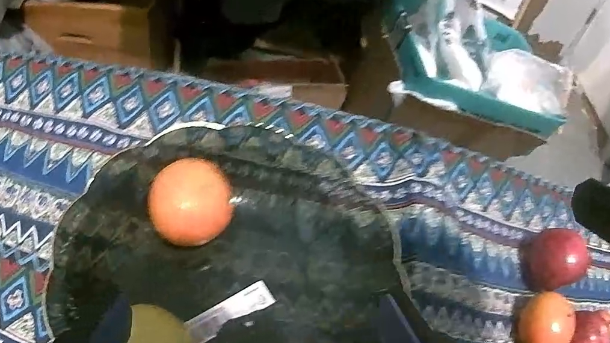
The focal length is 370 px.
Which side edge of the image is the orange at (191,202) close to, left or right?
Answer:
left
Pulling a string tight with the red apple as the anchor and the orange at (191,202) as the far end, which way does it stretch in the image, right or left?
Answer:
left
Turn the image upside down: which of the orange at (191,202) or the red apple would now appear lower?
Answer:
the orange
If the red apple were pushed directly away from the centre of the photo, which way would it move in the image, left or right?
Answer:
right
